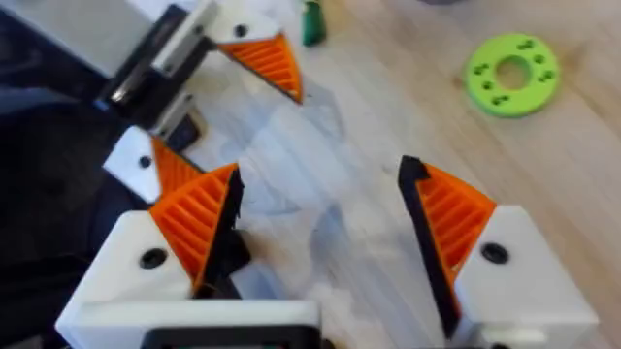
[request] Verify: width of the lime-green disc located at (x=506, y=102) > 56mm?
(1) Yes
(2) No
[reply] 1
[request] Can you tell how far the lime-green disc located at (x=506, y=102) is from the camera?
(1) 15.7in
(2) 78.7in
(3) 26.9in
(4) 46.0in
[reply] 1
